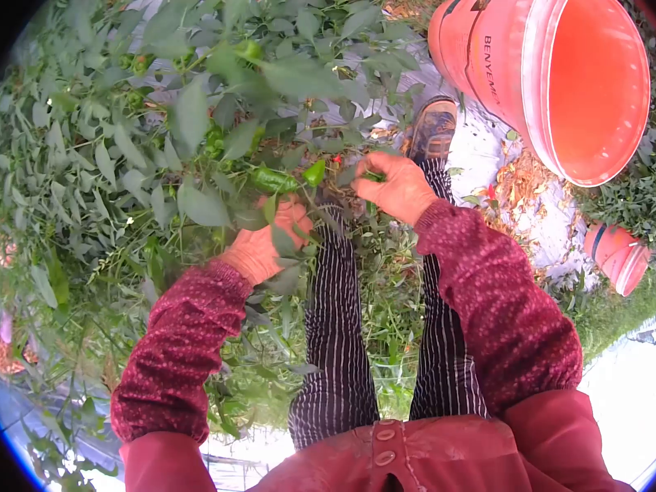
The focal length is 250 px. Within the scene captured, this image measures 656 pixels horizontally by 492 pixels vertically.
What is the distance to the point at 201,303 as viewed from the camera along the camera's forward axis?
0.753ft

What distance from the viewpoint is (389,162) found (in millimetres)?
288

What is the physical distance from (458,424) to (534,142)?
0.304 metres

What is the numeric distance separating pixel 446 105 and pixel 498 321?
0.388m

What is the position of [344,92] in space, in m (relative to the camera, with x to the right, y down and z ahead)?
(0.024, -0.245, 0.350)

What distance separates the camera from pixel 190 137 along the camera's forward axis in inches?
6.00

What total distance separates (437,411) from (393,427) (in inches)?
7.13

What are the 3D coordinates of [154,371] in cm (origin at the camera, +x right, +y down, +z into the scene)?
(-17.5, 12.3, 18.4)

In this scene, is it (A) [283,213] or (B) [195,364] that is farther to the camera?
(A) [283,213]

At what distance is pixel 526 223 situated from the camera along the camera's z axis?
2.178 feet

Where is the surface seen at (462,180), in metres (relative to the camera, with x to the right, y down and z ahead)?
(0.347, -0.172, 0.576)

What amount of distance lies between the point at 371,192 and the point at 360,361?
0.307m

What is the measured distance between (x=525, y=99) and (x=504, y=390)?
0.288 metres

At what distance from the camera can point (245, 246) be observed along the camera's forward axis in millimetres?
297

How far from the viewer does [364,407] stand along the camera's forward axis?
0.375 m

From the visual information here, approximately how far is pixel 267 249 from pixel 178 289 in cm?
11.6

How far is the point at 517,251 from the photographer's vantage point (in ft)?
0.700

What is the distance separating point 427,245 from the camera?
0.248m

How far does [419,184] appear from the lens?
0.271m
